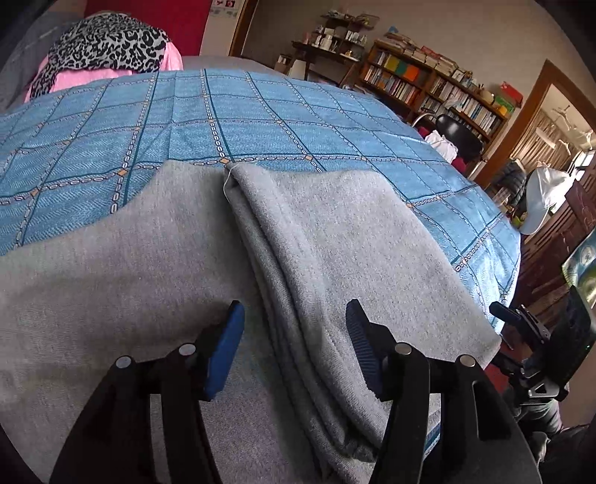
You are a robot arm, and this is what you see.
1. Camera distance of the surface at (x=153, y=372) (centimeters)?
Approx. 6.2 cm
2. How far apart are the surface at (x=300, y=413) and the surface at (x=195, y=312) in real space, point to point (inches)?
Approx. 3.2 in
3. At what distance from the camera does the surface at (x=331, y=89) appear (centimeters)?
Approx. 64.2 cm
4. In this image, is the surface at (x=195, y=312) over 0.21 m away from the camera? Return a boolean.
False
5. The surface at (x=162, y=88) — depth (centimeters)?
Approx. 34.3 cm
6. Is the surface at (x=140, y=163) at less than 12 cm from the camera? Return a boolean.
False
